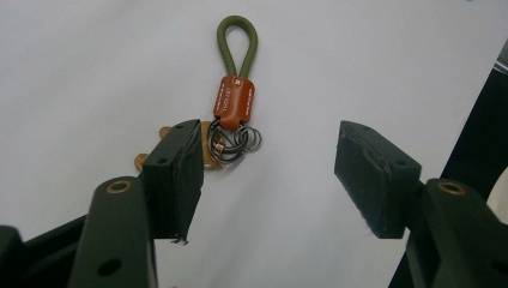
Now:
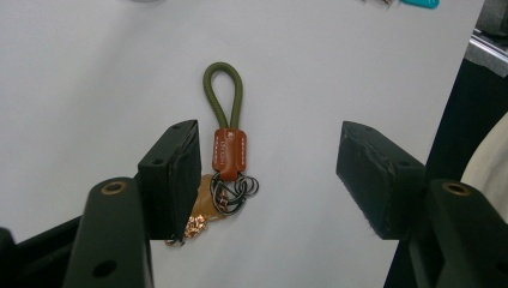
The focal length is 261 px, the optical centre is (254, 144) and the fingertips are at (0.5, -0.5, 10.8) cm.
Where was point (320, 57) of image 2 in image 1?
[343, 27]
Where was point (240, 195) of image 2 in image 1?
[239, 145]
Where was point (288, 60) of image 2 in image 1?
[308, 25]
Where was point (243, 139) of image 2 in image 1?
[251, 90]
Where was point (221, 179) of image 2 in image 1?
[220, 125]
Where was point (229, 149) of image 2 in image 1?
[234, 97]
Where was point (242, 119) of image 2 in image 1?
[253, 71]
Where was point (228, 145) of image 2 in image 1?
[234, 93]
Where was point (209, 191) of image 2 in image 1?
[206, 137]
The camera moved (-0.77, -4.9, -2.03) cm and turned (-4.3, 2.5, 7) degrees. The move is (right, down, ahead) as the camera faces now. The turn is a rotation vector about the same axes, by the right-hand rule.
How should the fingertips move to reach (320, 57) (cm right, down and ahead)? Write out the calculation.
Match in image 1: (343, 27)
Lens distortion: small
With the camera's turn undone = (343, 27) rotated by (4.3, -2.5, -7) degrees = (317, -5)
Shift in y = -5 − 57 = -62 px
Pixels from centre = -5 − 144 = -149 px
Depth = (focal length × move down − pixels from centre × move ahead) / shift = (261 × (-4.9) − (-149) × (-2.03)) / (-62) = (-1278.9 − 302.47) / (-62) = -1581.37 / (-62) = 25.5 cm
Right of the camera = (x − centre x) × depth / focal length = (320 − 254) × 25.5 / 261 = 6.4 cm
Down from the camera = (y − centre y) × depth / focal length = (57 − 144) × 25.5 / 261 = -8.5 cm
Offset = (right, down, depth) − fingertips = (6.4, -8.5, 25.5) − (0.5, -0.5, 10.8) = (5.9, -8.0, 14.7) cm
Is that point where the fingertips would close? no
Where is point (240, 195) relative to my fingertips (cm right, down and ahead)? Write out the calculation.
Match in image 1: (239, 145)
Lens distortion: small
With the camera's turn undone = (239, 145) rotated by (4.3, -2.5, -7) degrees = (227, 128)
Shift in y = 128 − 195 = -67 px
Pixels from centre = 128 − 144 = -16 px
Depth = (focal length × move down − pixels from centre × move ahead) / shift = (261 × (-4.9) − (-16) × (-2.03)) / (-67) = (-1278.9 − 32.48) / (-67) = -1311.38 / (-67) = 19.6 cm
Right of the camera = (x − centre x) × depth / focal length = (240 − 254) × 19.6 / 261 = -1.1 cm
Down from the camera = (y − centre y) × depth / focal length = (195 − 144) × 19.6 / 261 = 3.8 cm
Offset = (right, down, depth) − fingertips = (-1.1, 3.8, 19.6) − (0.5, -0.5, 10.8) = (-1.6, 4.3, 8.8) cm
Is that point where the fingertips would close? no
